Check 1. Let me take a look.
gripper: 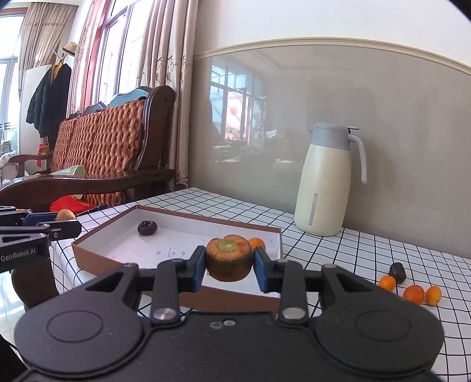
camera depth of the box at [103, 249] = 359 millimetres
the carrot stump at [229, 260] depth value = 126 millimetres
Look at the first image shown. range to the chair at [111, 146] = 843 millimetres
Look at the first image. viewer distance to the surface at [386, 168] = 490 millimetres
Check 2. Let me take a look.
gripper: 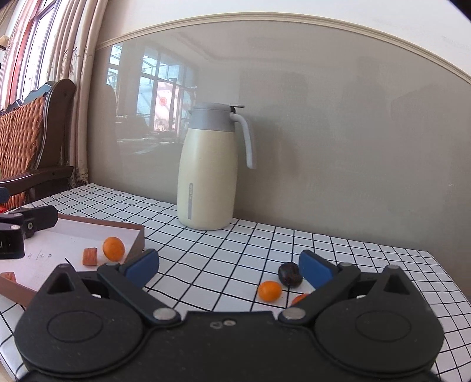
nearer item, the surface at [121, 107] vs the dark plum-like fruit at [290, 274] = The dark plum-like fruit at [290, 274]
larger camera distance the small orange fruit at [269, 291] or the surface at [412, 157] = The surface at [412, 157]
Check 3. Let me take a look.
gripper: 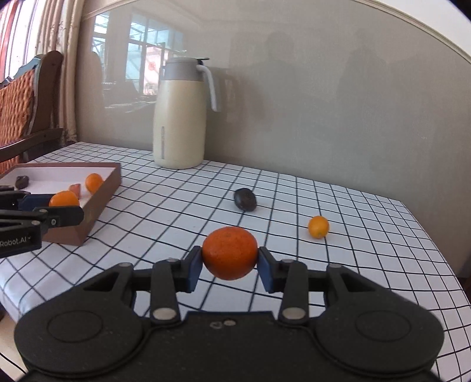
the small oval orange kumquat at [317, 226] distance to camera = 314 millimetres
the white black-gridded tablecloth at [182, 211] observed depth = 359 millimetres
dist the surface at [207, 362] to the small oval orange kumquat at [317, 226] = 306 millimetres
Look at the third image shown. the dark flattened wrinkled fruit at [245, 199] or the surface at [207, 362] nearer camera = The surface at [207, 362]
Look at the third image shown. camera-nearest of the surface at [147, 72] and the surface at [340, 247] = The surface at [340, 247]
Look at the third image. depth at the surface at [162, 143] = 490 millimetres
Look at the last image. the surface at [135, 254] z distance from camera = 255 millimetres
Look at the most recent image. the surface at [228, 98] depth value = 549 millimetres
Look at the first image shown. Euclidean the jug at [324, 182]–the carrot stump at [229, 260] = 418 millimetres
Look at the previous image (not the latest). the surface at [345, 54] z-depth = 403 millimetres
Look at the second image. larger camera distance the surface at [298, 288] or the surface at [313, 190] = The surface at [313, 190]
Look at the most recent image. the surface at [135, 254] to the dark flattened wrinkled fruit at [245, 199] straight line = 197 millimetres
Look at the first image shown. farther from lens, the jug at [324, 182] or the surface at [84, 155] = The surface at [84, 155]
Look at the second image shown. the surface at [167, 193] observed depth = 647 millimetres
